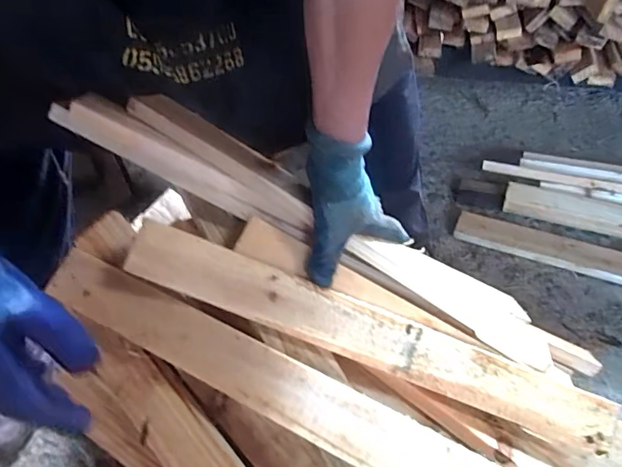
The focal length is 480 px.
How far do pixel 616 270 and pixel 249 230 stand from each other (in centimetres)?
57.8

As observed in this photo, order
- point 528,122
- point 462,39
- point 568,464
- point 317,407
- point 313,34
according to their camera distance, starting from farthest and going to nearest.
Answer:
point 528,122
point 462,39
point 568,464
point 317,407
point 313,34

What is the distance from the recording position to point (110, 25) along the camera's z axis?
0.457 m

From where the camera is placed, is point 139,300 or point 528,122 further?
point 528,122

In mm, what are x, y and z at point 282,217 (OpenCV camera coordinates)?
(-28, -16, 480)

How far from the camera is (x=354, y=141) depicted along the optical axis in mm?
398

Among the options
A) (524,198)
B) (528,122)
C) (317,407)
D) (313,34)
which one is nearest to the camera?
(313,34)

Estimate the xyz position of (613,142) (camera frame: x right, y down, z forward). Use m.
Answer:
(0.601, -0.182, 0.903)

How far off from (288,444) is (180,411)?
4.15 inches

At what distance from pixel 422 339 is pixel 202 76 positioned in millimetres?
385

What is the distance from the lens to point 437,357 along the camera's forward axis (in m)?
0.446

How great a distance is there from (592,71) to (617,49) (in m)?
0.054

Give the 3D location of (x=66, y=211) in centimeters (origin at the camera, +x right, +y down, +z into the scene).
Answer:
(-30.8, -2.9, 62.6)

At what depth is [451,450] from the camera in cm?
38.4

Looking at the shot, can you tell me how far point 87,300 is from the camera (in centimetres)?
47.4

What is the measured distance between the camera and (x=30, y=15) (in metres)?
0.436

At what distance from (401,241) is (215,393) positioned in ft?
0.794

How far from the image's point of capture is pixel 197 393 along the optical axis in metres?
0.479

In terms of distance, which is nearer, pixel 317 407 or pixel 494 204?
pixel 317 407

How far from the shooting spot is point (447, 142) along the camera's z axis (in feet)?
3.172

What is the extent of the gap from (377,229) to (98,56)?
316 millimetres

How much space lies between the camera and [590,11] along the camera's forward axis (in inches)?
26.28

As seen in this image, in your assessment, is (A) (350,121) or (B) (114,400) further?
(B) (114,400)
